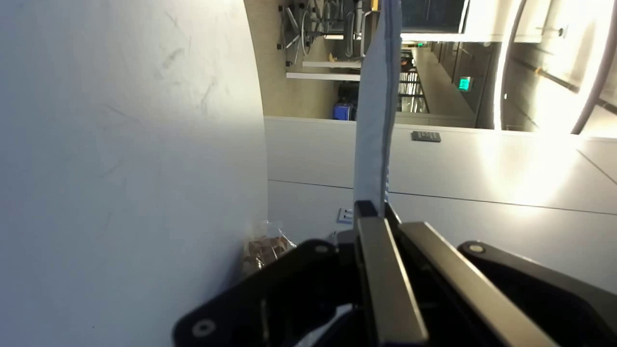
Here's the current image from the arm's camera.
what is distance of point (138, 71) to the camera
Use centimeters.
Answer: I'd say 23.6 centimeters.
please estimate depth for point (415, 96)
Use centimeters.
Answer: It's roughly 540.5 centimeters from the lens.
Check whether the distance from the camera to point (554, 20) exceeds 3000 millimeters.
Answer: yep
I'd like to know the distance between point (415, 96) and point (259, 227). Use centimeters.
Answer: About 535.1 centimeters.
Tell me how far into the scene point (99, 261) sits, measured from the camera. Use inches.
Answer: Close to 8.6 inches.
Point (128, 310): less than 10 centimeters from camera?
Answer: nope
